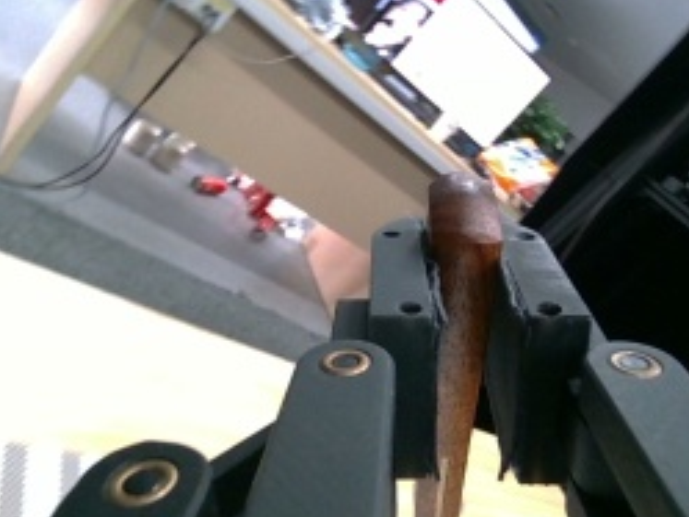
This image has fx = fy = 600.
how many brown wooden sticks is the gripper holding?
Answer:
the gripper is holding one brown wooden stick.
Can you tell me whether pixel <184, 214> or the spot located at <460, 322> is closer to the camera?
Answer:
the spot located at <460, 322>
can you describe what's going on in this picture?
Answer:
a dark gripper is holding a brown wooden rod upright over a pale, brightly lit surface. behind it there's a tilted view of a cluttered desk with a bright white screen and a green plant, plus some red and white items down near the grey floor.
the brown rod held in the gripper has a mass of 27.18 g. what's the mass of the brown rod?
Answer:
27.18 g
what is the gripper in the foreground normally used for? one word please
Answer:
grasping
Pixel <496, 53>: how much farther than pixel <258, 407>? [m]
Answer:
1.630 meters
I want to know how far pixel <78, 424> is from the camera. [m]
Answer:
0.294 meters
